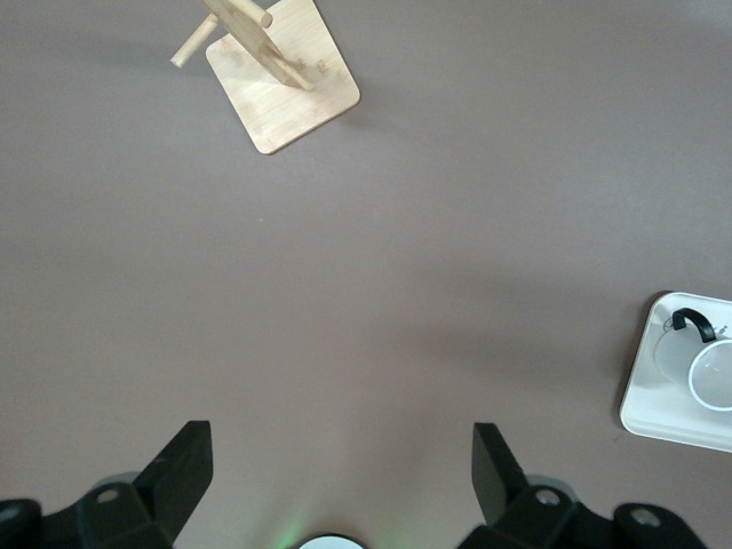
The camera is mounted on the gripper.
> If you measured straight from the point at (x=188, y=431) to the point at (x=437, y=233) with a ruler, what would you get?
524 mm
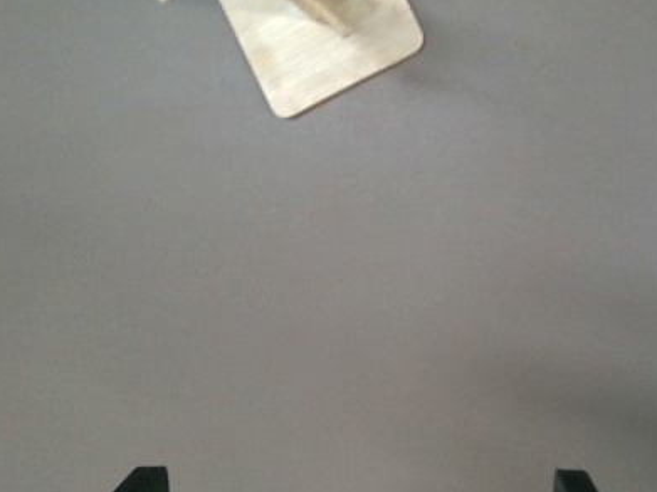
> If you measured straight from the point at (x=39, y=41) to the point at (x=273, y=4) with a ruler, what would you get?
254 mm
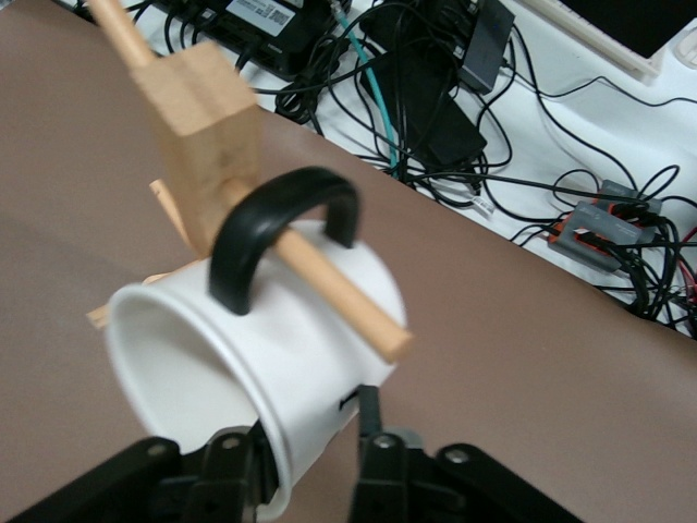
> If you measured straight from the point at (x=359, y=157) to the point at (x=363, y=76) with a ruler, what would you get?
121 mm
